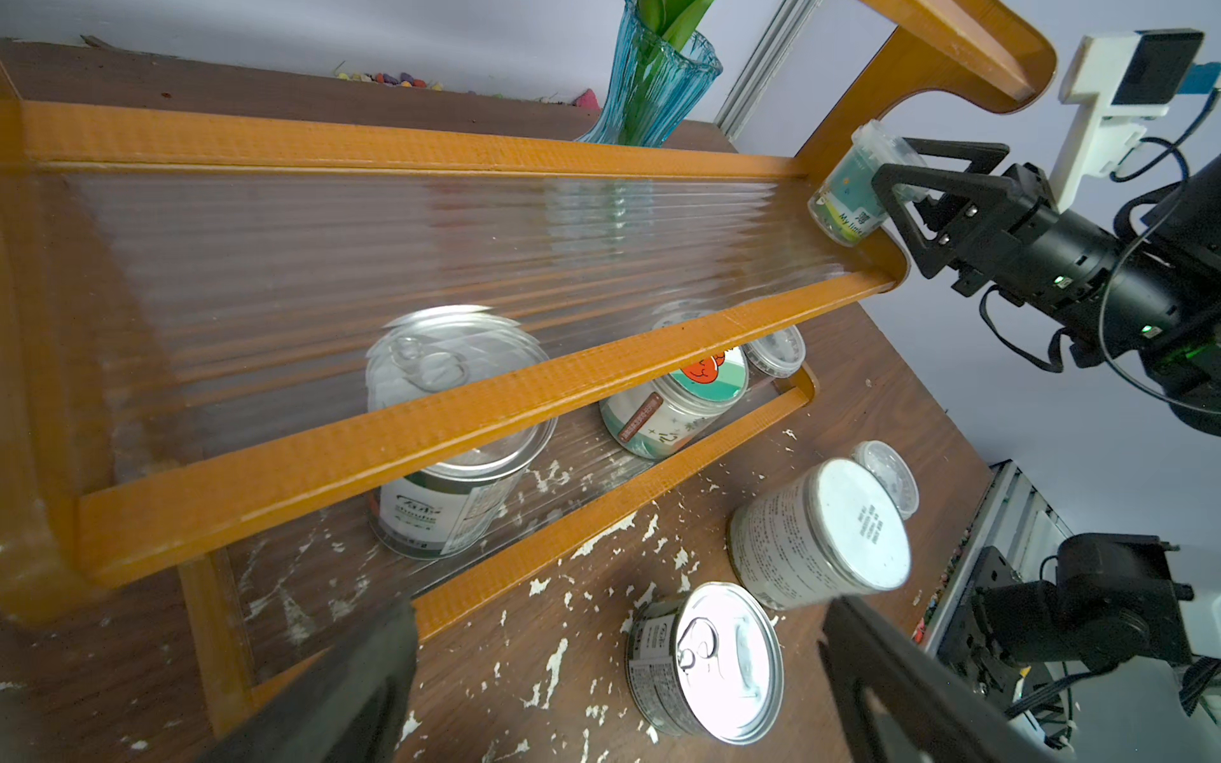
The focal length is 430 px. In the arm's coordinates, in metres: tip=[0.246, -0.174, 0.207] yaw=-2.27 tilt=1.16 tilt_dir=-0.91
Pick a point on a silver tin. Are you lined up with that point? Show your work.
Silver tin: at (706, 669)
Where the gripper would land if it went straight down: (468, 680)
Error right in the image ≈ 0.118 m
Error up in the image ≈ 0.004 m
Image right, in the arm's axes = (cos(yaw), sin(yaw)) = (cos(-2.27), sin(-2.27)) = (-0.644, -0.765)
Image up, in the arm's axes = (-sin(yaw), cos(yaw)) = (0.765, -0.644)
Move = error right × image right + error up × image up = 0.118 × (-0.644, -0.765) + 0.004 × (0.765, -0.644) = (-0.073, -0.093) m
Target = tip + move = (0.246, -0.174) + (-0.073, -0.093) = (0.173, -0.267) m
Length of the move = √((-0.073)² + (-0.093)²) = 0.118 m
Lined up (within 0.02 m)? 0.118 ≥ 0.02, so no
